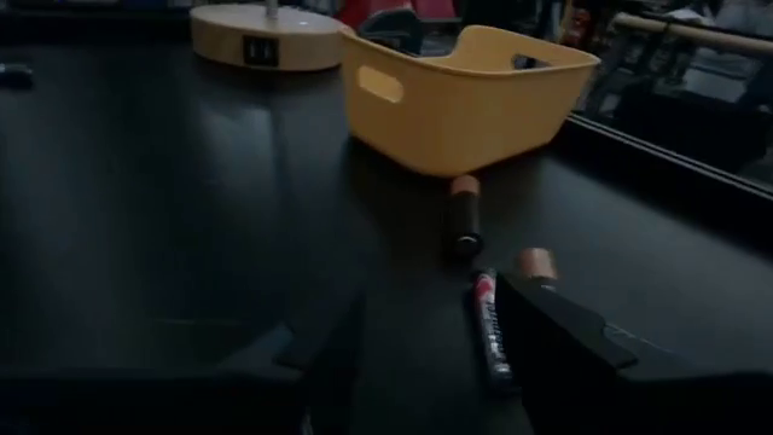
> By how much, and which way, is the dark copper-ended battery at 463,241 off to the side of the gripper?
0.7 inches right
> Check: the yellow bin at 452,112 lies to the left of the end effector?
A) Yes
B) No
B)
> How far does the arm still need to advance before the fingertips are even with the yellow bin at 452,112?
A) 5.4 inches
B) 2.2 inches
C) 1.4 inches
D) 3.5 inches
D)
> fingertips to the dark copper-ended battery at 463,241, forward component along the approach axis only?
A) 3.1 inches
B) 8.9 inches
C) 1.8 inches
D) 5.3 inches
C)
> What's the vertical misalignment between the gripper heading and the yellow bin at 452,112, seen in the wrist cam?
A) 1.5 inches down
B) 1.5 inches up
B)
